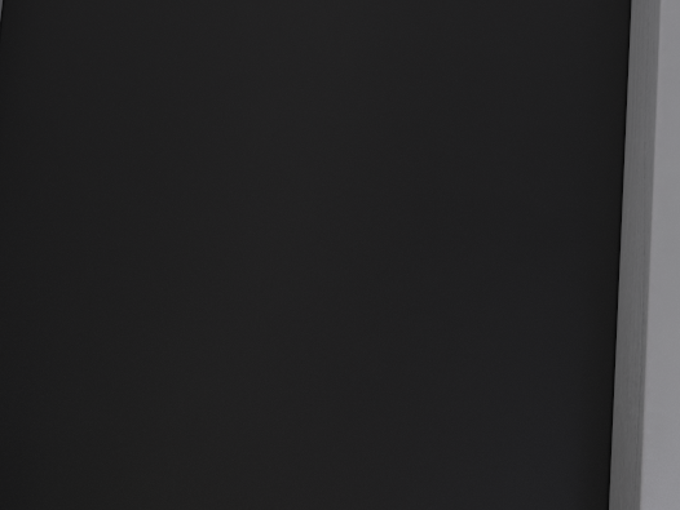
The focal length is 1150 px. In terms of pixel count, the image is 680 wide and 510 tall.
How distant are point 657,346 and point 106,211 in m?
0.79

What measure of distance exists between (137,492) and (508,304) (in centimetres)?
59

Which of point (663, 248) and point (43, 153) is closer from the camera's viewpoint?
point (663, 248)

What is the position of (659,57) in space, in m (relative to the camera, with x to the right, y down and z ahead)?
(0.43, -0.27, 1.60)

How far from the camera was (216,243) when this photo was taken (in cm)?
166

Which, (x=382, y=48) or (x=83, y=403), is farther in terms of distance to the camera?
(x=382, y=48)

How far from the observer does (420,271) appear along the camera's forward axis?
167 cm

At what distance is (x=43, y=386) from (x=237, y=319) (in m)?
0.29

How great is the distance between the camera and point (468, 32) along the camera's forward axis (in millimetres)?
1738

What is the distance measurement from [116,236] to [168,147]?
152 millimetres

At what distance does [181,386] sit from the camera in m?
1.62

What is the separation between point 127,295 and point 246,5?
1.54 feet

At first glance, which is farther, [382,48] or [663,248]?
[382,48]

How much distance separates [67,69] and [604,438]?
0.95 m

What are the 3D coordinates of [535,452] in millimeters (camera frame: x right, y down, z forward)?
(276, 281, 1638)

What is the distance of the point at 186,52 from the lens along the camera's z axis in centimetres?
170

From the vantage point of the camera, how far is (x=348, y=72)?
1.71 m

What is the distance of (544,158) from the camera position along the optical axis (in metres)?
1.71

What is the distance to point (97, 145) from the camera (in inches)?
65.7

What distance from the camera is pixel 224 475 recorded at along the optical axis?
1602mm

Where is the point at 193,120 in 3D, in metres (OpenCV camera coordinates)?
(-0.22, -0.20, 1.69)
